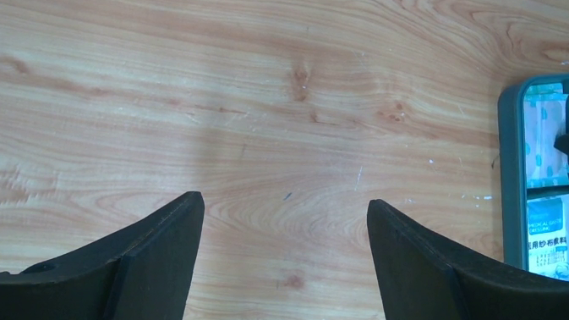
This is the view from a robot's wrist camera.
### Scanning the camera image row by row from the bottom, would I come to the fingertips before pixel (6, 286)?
No.

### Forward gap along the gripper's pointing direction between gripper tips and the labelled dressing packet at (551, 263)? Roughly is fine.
68 millimetres.

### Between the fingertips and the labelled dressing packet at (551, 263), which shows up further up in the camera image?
The fingertips.

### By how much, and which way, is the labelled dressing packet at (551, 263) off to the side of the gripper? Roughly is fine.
257 millimetres to the right.

